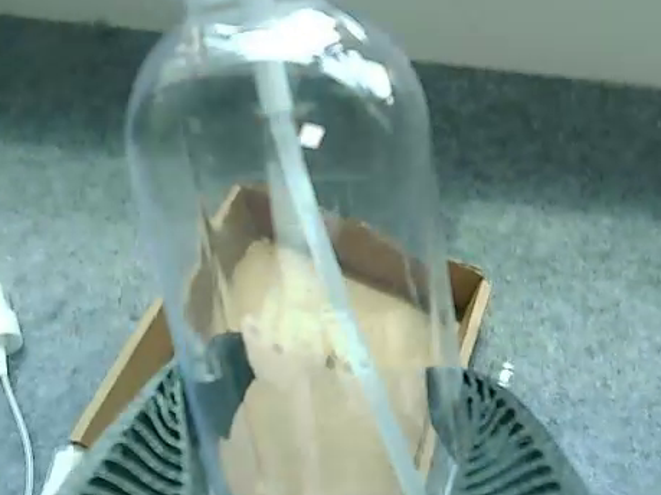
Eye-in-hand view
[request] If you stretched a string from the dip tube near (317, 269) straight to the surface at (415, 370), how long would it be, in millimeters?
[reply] around 24 millimeters
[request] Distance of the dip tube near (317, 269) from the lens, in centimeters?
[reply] around 9.5 centimeters
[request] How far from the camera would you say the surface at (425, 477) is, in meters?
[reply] around 0.099 meters
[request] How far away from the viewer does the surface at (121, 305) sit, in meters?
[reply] around 0.374 meters
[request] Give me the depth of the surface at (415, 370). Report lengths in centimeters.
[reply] around 10.3 centimeters
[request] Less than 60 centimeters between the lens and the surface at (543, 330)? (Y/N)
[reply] Y
